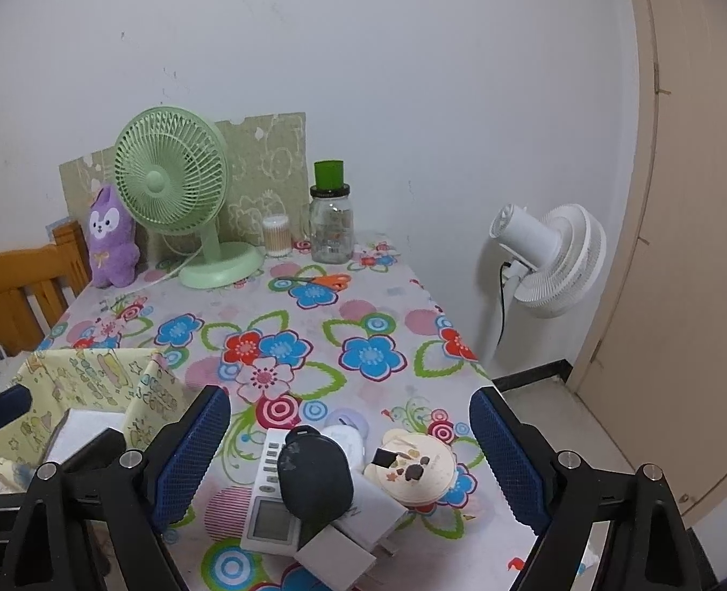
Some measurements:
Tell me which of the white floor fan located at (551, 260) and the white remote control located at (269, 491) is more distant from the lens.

The white floor fan is the farther one.

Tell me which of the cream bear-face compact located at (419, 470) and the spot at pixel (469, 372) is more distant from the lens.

The spot at pixel (469, 372) is the farther one.

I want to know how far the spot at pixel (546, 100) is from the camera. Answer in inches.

Roughly 26.0in from the viewpoint.

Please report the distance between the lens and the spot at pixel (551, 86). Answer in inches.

Its depth is about 25.2in.

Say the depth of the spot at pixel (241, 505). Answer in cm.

Close to 22.7cm.

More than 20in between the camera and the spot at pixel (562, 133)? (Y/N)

Y

